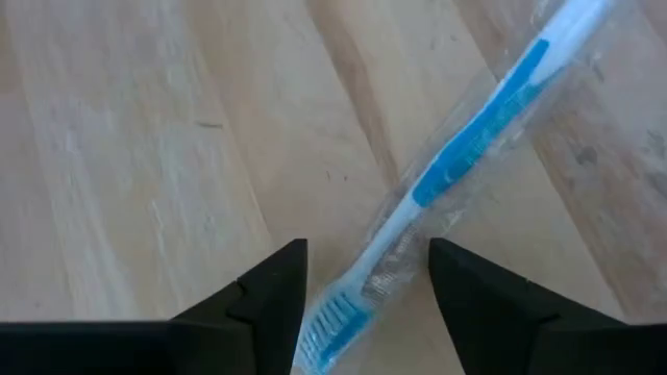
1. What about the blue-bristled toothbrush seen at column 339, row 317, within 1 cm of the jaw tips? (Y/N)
N.
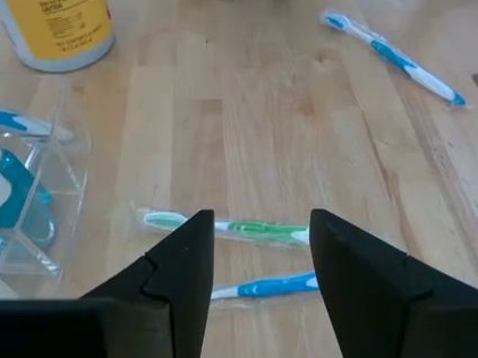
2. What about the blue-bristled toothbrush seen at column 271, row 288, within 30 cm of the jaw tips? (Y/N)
Y.
